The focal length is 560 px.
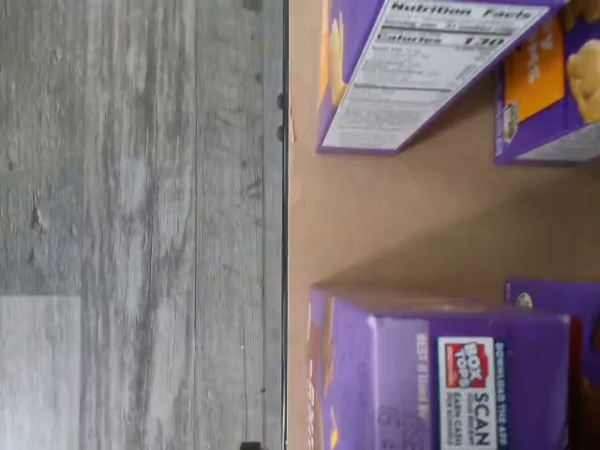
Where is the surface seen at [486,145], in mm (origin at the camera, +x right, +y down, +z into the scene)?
(105, -53, 335)

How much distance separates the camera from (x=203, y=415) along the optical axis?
38.6cm

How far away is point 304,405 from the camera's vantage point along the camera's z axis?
12.54 inches

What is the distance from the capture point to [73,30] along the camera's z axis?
0.40 metres

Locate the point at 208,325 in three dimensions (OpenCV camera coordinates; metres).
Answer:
(-0.069, 0.062, 0.390)

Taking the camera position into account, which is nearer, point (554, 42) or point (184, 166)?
point (554, 42)

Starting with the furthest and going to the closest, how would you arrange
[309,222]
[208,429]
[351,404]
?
[208,429] > [309,222] > [351,404]

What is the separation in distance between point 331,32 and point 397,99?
0.04 m

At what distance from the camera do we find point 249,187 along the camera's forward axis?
39.8cm

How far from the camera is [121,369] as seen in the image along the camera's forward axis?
0.38 meters

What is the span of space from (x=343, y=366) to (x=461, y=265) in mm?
182

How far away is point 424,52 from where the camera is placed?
171 millimetres

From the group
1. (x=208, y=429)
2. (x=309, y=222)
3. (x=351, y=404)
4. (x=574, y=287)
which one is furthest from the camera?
(x=208, y=429)

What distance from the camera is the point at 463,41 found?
16.3 cm

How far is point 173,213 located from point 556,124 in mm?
248

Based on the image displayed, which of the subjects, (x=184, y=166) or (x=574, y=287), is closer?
(x=574, y=287)

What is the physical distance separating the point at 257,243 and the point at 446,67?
23.4 centimetres

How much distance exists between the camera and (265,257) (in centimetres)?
39.6

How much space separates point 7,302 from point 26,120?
124 millimetres

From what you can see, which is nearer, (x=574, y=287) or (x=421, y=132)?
(x=574, y=287)

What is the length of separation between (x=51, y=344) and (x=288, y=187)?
19.6 centimetres

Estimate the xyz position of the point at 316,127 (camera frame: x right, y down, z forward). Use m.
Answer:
(0.005, -0.063, 0.334)

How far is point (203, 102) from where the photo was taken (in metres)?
0.40
